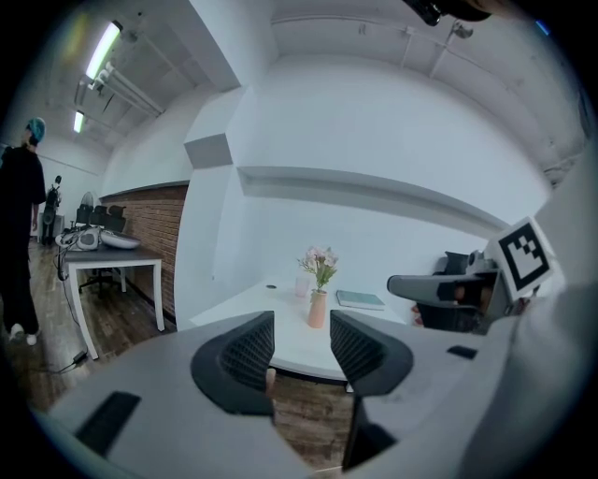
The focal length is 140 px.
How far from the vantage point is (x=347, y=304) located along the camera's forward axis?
0.67m

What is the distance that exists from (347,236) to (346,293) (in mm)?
348

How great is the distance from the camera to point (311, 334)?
40.6cm

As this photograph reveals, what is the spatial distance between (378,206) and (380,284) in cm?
50.1

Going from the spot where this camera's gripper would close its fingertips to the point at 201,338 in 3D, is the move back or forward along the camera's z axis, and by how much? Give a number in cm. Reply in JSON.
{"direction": "back", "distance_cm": 5.1}

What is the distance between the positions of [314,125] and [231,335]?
1050mm

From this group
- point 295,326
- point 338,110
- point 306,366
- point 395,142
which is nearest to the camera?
point 306,366

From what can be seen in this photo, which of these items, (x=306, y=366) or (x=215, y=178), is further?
(x=215, y=178)

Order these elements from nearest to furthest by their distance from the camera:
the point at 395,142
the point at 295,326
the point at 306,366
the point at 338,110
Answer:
the point at 306,366, the point at 295,326, the point at 395,142, the point at 338,110

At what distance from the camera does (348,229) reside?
0.85 m

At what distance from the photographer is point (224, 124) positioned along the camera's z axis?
0.66m

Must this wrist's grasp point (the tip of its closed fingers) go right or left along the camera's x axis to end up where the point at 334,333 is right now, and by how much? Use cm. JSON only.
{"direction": "right", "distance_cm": 2.0}

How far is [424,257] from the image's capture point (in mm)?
753

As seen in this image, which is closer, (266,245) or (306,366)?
(306,366)

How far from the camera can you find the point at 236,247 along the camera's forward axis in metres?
0.96

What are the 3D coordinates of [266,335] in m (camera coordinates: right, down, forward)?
(-0.026, 0.074, 0.094)

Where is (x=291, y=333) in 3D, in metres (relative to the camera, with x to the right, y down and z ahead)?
(-0.026, 0.300, 0.399)

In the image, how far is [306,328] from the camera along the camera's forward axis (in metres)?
0.44

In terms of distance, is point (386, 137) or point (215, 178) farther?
point (215, 178)

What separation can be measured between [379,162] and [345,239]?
502 millimetres

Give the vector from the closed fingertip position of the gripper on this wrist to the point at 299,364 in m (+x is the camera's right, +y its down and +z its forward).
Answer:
(-0.010, 0.244, 0.160)

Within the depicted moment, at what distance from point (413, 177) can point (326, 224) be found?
1.957 ft

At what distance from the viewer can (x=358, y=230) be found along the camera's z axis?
2.744 ft

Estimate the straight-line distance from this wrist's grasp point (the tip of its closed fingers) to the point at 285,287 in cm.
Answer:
79.3

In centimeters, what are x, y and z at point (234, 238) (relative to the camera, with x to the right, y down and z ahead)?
(-46.4, -0.8, 93.5)

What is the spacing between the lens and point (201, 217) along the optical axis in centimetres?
81.4

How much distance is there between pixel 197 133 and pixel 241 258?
94.1 cm
